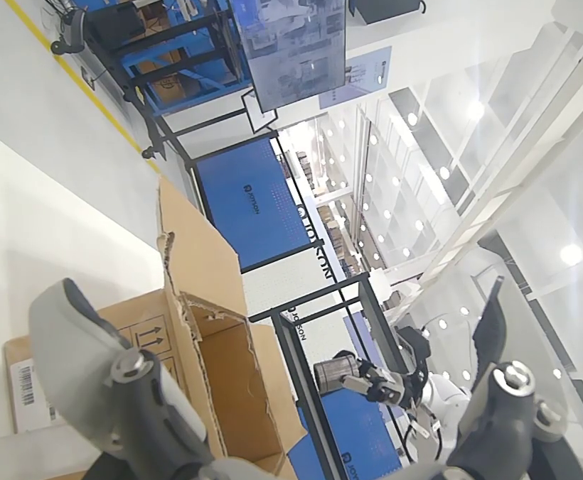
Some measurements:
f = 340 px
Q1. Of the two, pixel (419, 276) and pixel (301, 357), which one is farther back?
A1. Pixel (419, 276).

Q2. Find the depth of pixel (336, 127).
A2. 563 centimetres.

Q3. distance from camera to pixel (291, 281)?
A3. 349 centimetres.

